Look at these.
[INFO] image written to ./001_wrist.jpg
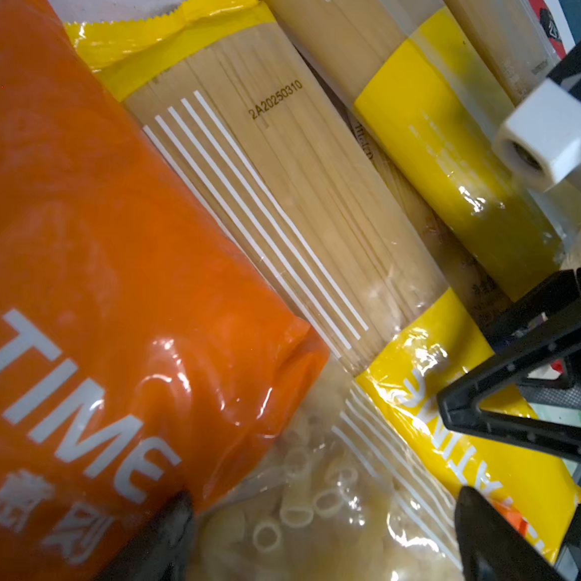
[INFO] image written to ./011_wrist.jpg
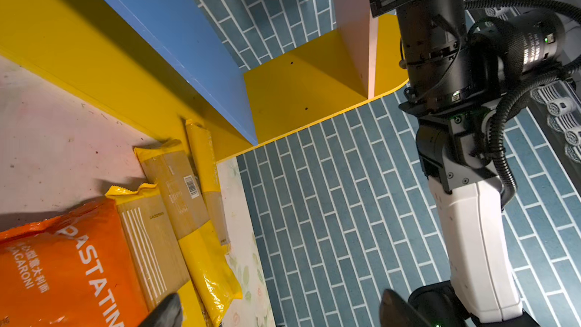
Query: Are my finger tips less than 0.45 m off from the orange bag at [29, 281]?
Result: Yep.
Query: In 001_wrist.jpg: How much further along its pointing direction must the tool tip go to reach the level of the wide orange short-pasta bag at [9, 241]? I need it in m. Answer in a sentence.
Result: The gripper's remaining advance to be level with the wide orange short-pasta bag at [9, 241] is 0.016 m.
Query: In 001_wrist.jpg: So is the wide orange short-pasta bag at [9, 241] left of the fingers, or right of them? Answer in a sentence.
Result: Measured against the claw, the wide orange short-pasta bag at [9, 241] lies left.
